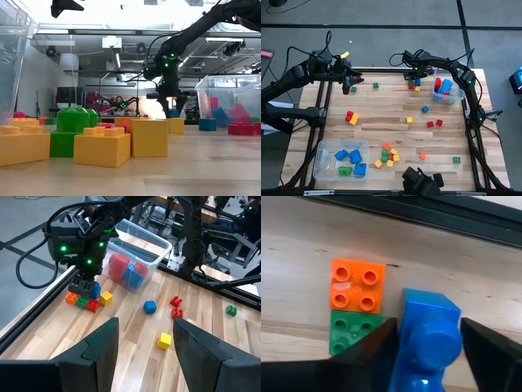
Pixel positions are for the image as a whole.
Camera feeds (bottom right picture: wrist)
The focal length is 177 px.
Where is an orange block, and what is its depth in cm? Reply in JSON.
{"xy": [358, 286], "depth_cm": 11.0}
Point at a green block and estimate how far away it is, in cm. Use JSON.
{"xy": [351, 332], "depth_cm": 11.6}
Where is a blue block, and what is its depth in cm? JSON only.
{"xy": [427, 332], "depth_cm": 7.9}
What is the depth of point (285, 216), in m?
0.114
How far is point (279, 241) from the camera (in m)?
0.118
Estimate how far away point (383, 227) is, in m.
0.121
